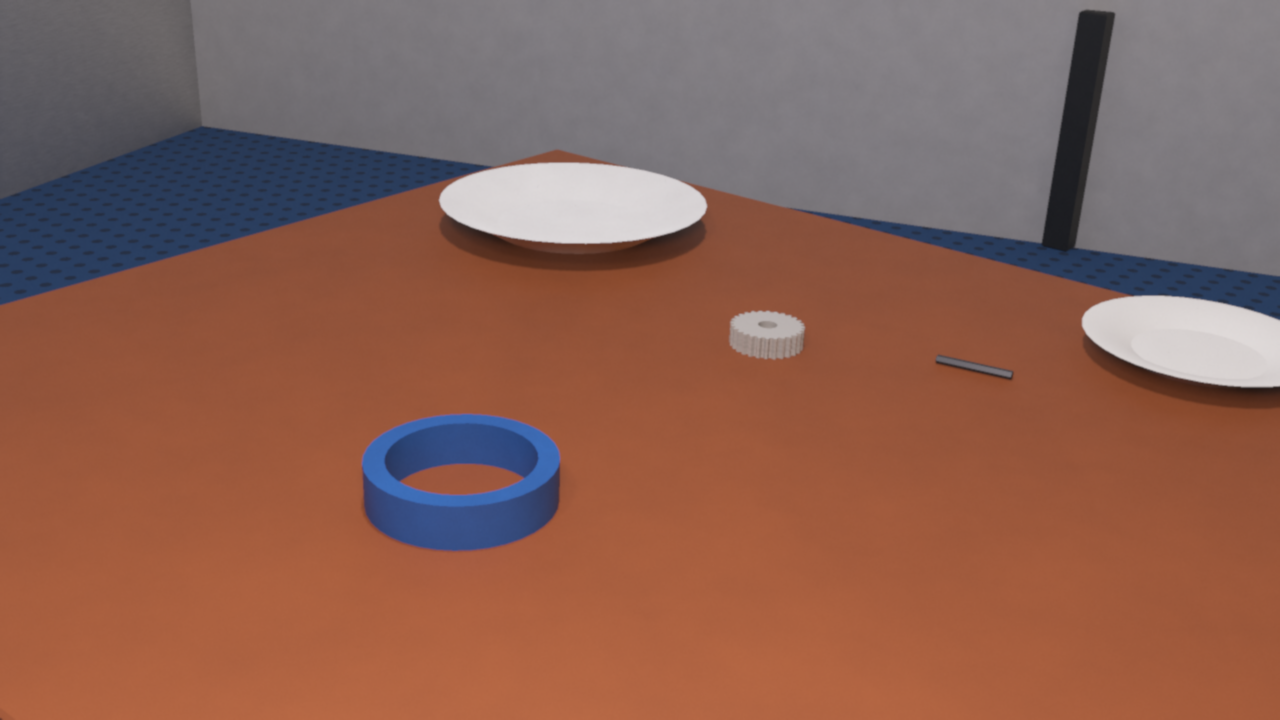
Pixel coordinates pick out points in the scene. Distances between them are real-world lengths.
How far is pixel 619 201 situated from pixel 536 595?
0.577 metres

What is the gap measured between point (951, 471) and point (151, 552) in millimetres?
409

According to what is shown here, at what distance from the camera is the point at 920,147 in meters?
3.219

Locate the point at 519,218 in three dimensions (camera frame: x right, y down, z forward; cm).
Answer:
(-9.6, -11.3, 110.1)

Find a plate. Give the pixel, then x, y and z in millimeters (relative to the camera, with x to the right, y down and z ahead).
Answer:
(573,206), at (-55, -126, 1134)

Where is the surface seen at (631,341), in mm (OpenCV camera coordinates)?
(-5, -12, 890)

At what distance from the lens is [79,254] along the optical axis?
2903mm

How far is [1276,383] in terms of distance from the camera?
82.9cm

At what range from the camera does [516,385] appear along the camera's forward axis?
2.700 ft

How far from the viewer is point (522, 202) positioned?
1136 millimetres

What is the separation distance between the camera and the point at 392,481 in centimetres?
66.2

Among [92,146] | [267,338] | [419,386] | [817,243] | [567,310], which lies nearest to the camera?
[419,386]

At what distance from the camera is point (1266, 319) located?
92.7cm

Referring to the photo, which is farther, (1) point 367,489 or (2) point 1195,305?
(2) point 1195,305

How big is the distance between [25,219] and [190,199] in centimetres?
36.5

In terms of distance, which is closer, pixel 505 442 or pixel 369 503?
pixel 369 503

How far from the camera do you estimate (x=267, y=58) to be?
373.3 cm

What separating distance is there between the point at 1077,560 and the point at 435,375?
1.258 ft
